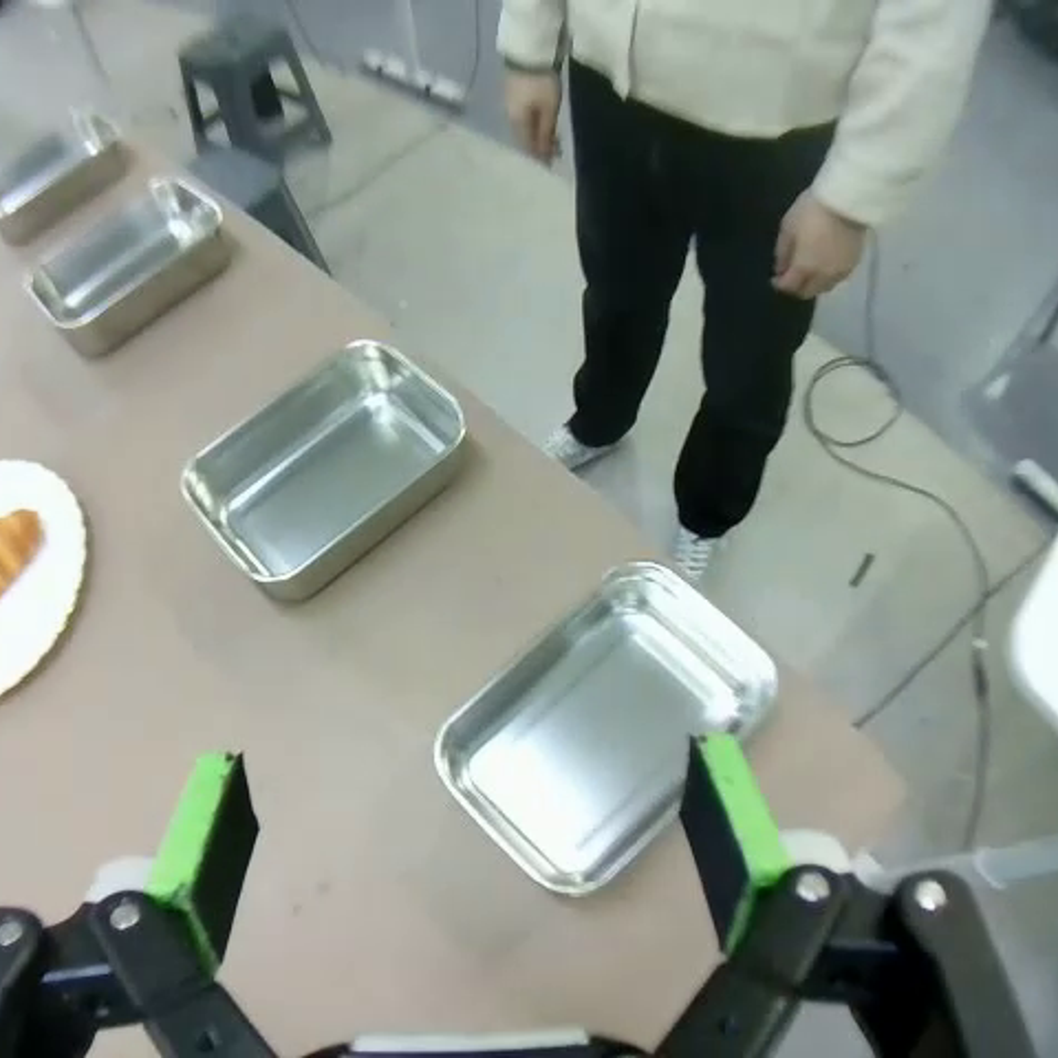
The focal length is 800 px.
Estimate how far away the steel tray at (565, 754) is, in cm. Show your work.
Physical size ≈ 18.9 cm
Opposite edges: (492, 836), (722, 615)
Size in pixels = sqrt((722 - 492)^2 + (836 - 615)^2) = 319 px
Depth = focal length * physical size / size in pixels = 800 * 18.9 / 319 = 47.4 cm
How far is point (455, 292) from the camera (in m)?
1.901
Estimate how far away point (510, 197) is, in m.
2.037
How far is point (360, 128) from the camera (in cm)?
229.3
